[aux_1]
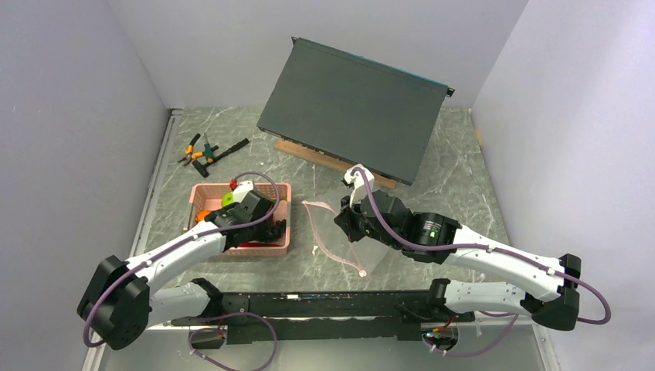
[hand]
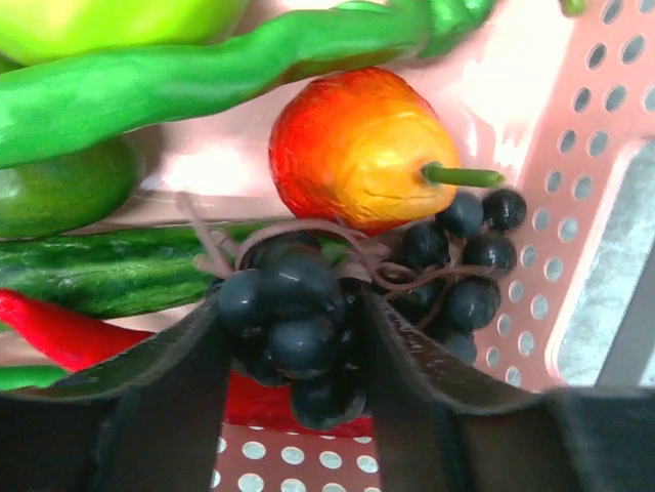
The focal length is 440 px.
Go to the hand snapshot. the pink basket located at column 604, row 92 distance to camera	145 mm.
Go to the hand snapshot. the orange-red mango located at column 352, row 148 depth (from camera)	117 mm.
